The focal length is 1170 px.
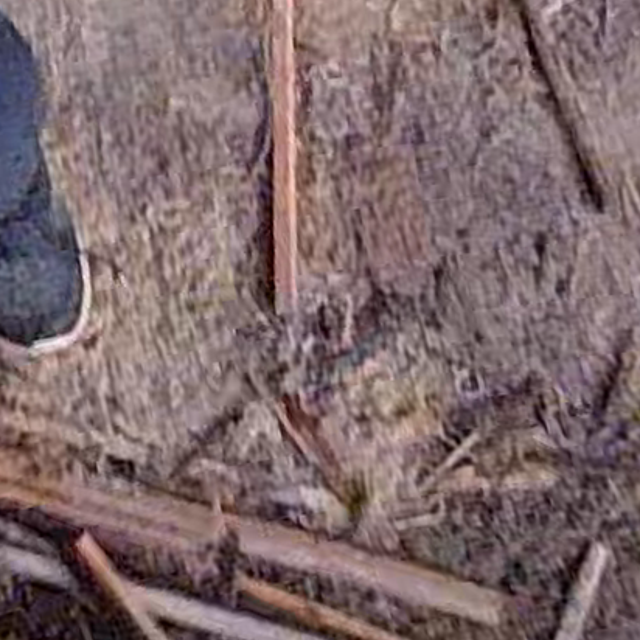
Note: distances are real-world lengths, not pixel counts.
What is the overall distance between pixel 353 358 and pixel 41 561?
264 mm

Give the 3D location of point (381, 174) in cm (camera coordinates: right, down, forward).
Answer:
(4.8, -11.4, 91.1)

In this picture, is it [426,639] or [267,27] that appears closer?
[426,639]

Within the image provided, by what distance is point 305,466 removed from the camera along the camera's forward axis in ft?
2.73

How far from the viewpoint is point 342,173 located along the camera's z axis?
0.91 metres

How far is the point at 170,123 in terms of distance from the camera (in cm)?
90.8

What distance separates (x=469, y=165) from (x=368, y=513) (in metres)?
0.29

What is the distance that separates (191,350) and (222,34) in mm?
261

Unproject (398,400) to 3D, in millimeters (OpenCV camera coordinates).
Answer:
(57, 58, 858)

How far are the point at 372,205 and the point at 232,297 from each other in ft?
0.43

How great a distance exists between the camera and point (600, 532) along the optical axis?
841mm

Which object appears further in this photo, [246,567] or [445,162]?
[445,162]

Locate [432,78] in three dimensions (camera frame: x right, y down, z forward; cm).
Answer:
(9.1, -19.5, 93.8)

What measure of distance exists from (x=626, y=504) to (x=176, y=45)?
0.49 m

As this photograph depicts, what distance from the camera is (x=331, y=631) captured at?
79.5 centimetres

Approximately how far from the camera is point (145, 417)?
0.84 m

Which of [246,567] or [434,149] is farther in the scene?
[434,149]

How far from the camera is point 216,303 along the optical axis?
877 millimetres

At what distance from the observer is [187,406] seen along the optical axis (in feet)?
2.78

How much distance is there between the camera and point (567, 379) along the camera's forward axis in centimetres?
87.9

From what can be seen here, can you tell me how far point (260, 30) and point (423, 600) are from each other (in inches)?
18.10
